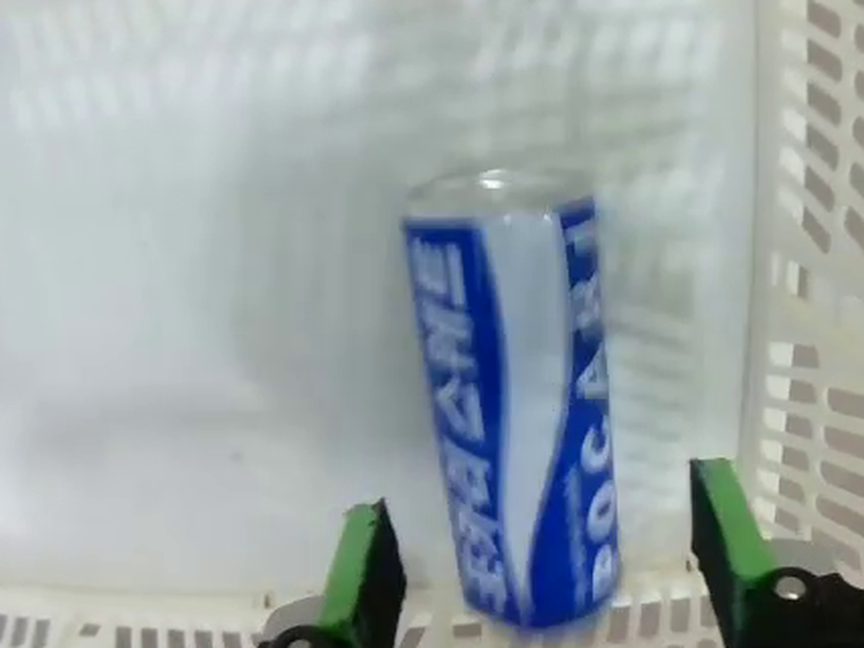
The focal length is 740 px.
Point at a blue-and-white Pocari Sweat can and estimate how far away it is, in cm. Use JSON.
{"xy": [510, 387], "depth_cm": 18.8}
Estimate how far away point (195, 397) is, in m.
0.230
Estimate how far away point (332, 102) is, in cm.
20.7
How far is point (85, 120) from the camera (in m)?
0.199
